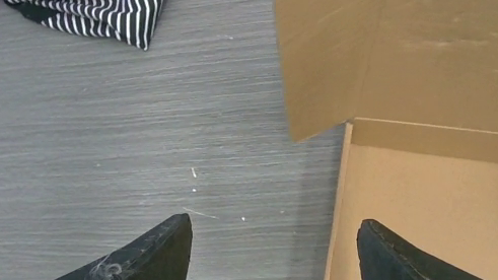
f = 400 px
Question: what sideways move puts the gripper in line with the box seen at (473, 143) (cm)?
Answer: 16.1 cm to the right.

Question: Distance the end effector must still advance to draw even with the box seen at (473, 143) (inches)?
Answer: 5.6 in.

